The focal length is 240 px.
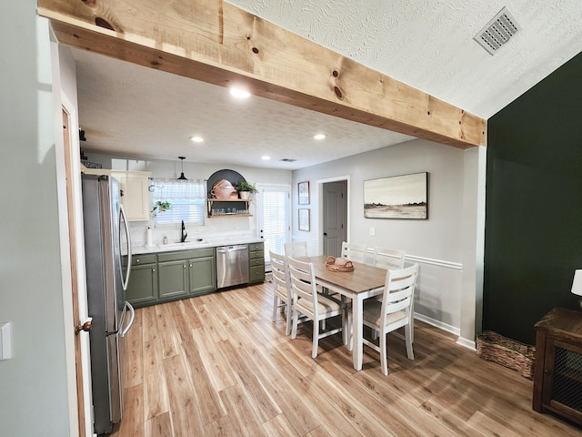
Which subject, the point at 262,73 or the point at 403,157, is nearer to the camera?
the point at 262,73

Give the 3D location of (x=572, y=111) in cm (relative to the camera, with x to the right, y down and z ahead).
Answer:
(231, -88, 200)

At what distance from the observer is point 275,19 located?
121cm

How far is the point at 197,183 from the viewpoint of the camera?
4.65 m

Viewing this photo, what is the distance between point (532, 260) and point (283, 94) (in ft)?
8.76

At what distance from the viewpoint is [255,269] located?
4.68 metres

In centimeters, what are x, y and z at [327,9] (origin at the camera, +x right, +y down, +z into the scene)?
(19, -105, 123)

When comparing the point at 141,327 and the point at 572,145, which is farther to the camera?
the point at 141,327

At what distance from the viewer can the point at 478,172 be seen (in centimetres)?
248

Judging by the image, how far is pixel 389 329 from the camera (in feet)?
7.34

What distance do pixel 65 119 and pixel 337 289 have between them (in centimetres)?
235

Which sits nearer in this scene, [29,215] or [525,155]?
[29,215]

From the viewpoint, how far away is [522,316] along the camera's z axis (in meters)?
2.34

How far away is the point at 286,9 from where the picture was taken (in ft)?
3.88

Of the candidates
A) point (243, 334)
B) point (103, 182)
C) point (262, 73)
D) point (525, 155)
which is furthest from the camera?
point (243, 334)

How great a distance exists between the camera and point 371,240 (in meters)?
3.85

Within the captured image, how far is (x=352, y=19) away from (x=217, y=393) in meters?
2.73

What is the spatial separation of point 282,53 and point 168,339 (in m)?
3.04

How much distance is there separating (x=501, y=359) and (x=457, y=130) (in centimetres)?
214

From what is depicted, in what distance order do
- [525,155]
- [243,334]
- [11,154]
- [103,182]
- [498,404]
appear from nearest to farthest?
1. [11,154]
2. [103,182]
3. [498,404]
4. [525,155]
5. [243,334]

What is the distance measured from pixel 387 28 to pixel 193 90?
4.46 ft

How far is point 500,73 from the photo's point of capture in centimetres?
197

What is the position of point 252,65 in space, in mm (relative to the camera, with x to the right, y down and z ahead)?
(-185, -734, 1166)
